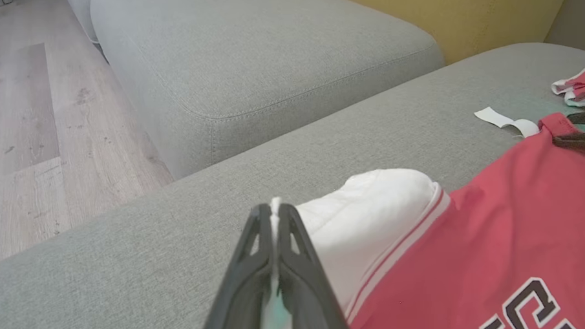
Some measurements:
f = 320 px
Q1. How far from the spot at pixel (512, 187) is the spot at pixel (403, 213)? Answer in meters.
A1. 0.161 m

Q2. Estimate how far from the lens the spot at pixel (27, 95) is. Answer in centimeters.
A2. 122.6 cm

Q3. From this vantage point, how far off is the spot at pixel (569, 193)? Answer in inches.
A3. 10.3 in

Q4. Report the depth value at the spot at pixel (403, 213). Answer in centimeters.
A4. 15.7 cm

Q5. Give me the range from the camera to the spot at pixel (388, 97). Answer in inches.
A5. 16.9 in

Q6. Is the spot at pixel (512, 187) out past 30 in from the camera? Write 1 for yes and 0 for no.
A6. 0

